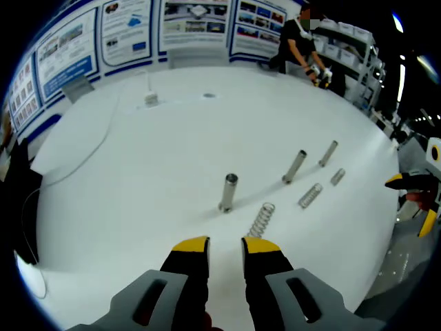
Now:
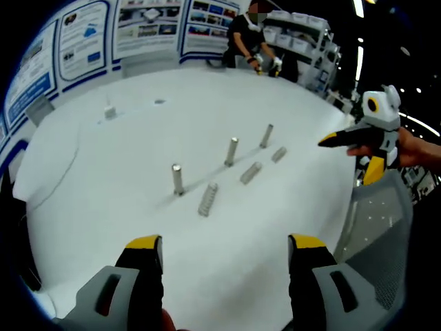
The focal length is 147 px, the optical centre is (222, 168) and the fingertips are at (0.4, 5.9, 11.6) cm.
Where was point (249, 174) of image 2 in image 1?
[309, 197]
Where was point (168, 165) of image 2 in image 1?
[216, 173]
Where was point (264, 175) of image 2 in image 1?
[323, 200]
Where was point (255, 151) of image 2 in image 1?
[315, 169]
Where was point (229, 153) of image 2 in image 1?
[292, 168]
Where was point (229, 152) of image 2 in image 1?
[292, 167]
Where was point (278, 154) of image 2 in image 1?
[337, 176]
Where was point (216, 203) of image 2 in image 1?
[270, 227]
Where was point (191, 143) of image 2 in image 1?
[245, 149]
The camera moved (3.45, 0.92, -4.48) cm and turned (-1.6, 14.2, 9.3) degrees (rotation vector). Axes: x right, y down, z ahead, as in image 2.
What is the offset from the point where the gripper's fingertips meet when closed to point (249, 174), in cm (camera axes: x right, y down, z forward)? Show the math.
Same point in image 1: (309, 197)
Lens distortion: too large to triangulate
Estimated depth ≈ 25.2 cm
Right of the camera = (x - centre x) · depth / focal length = (249 - 222) · 25.2 / 147 = 4.6 cm
Down from the camera = (y - centre y) · depth / focal length = (174 - 168) · 25.2 / 147 = 1.0 cm
Offset = (right, down, depth) - fingertips = (4.6, 1.0, 25.2) - (0.4, 5.9, 11.6) = (4.2, -4.9, 13.6) cm
Would closing now pinch that exact spot? no
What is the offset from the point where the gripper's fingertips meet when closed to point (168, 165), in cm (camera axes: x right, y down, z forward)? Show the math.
Same point in image 1: (216, 173)
Lens distortion: too large to triangulate
Estimated depth ≈ 24.8 cm
Right of the camera ≈ -9.7 cm
Down from the camera ≈ -0.7 cm
Offset = (right, down, depth) - fingertips = (-9.7, -0.7, 24.8) - (0.4, 5.9, 11.6) = (-10.1, -6.6, 13.2) cm
Would closing now pinch that exact spot? no
